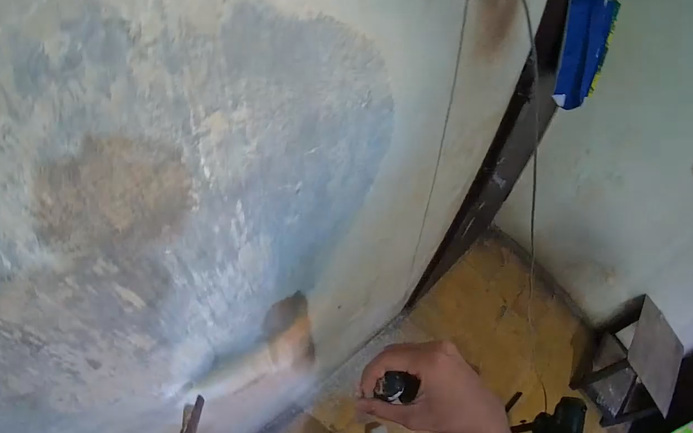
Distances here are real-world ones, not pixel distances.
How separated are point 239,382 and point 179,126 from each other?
0.569 metres

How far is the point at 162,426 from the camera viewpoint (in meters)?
0.454

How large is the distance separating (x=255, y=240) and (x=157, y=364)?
19.8cm

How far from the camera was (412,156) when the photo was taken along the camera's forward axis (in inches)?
19.57

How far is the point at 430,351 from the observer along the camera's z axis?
0.255 m

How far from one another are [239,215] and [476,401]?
272 millimetres

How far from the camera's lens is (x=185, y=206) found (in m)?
0.236

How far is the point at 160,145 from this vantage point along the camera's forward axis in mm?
189

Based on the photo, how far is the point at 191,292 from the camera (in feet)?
1.010

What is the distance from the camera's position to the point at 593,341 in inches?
59.69

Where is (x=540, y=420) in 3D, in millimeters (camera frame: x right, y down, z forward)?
(769, 721, 966)

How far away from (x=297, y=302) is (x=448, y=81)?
15.89 inches

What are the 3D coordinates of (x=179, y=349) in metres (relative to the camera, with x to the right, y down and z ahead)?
(-0.199, 0.157, 0.352)

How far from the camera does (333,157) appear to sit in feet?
1.138

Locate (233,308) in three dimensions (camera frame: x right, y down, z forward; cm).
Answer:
(-13.7, 11.1, 38.9)

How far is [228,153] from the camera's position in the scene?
239mm
